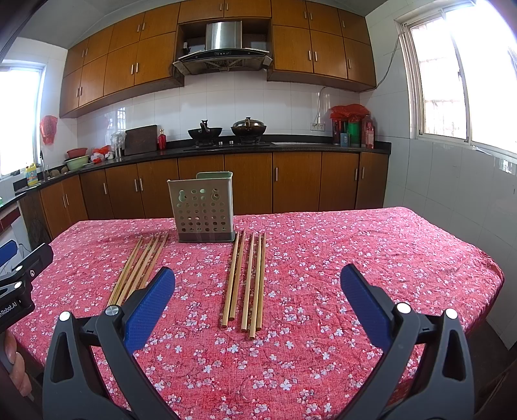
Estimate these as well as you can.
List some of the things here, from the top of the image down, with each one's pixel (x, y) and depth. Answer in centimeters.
range hood: [224, 51]; 125.3 cm
red plastic bag: [353, 113]; 171.3 cm
green bucket: [353, 128]; 176.8 cm
black wok: [243, 131]; 160.5 cm
black wok: [205, 132]; 152.3 cm
red bottle: [162, 138]; 179.2 cm
dark cutting board: [143, 139]; 178.1 cm
gas stove: [210, 145]; 161.8 cm
wooden chopstick: [119, 284]; 26.4 cm
wooden chopstick: [224, 322]; 22.1 cm
wooden chopstick: [252, 328]; 21.3 cm

